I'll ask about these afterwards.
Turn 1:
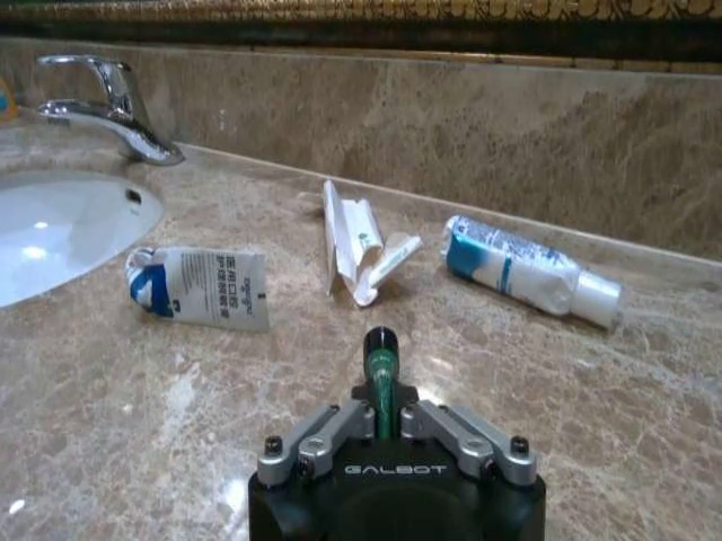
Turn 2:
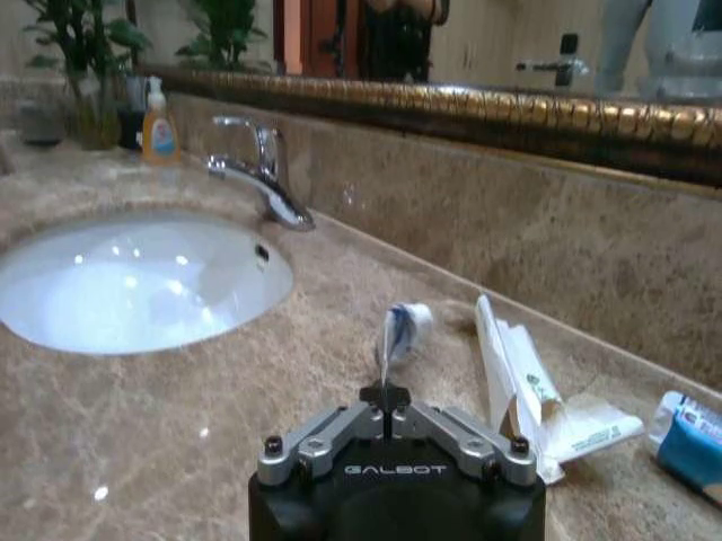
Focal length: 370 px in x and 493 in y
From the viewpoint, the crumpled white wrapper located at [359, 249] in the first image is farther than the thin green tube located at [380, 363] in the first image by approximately 4.9 inches.
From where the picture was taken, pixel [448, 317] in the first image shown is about 11.8 inches away.
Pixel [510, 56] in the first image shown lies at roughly 14.7 inches from the camera.
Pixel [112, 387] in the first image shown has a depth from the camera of 10.1 inches.
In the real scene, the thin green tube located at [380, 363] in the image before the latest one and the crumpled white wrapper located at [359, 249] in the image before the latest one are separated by 5.4 inches, point to point.
